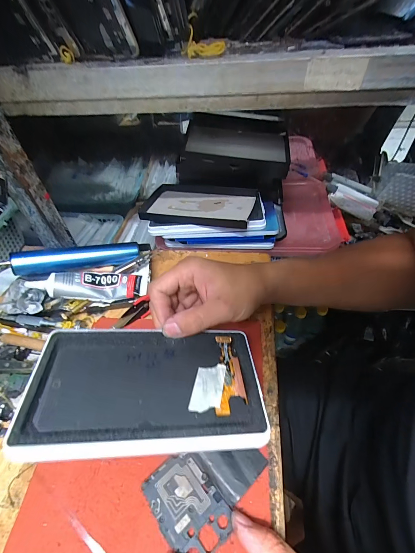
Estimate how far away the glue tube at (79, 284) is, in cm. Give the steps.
Opposite edges: (24, 283), (147, 289)
Actual size ≈ 15.5 cm
Apparent size = √((147 - 24)² + (289 - 283)²) = 123 px
Focal length ≈ 280 px
Distance from the camera = focal length · actual size / apparent size = 280 · 15.5 / 123 = 35.3 cm
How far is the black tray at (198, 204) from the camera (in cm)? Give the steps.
Opposite edges: (145, 203), (253, 210)
Actual size ≈ 17.7 cm
Apparent size = √((253 - 145)² + (210 - 203)²) = 108 px
Distance from the camera = focal length · actual size / apparent size = 280 · 17.7 / 108 = 45.9 cm
